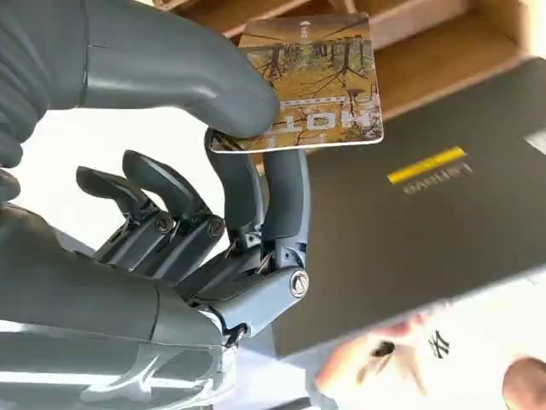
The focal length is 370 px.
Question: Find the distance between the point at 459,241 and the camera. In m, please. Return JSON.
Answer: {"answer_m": 0.286}

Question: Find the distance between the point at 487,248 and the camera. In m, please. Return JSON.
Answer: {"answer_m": 0.271}

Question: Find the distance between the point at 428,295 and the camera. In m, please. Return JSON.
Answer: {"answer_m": 0.264}

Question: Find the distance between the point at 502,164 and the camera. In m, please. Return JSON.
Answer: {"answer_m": 0.322}

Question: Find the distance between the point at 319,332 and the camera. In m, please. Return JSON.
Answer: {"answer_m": 0.279}

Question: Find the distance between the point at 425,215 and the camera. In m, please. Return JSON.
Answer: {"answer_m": 0.318}

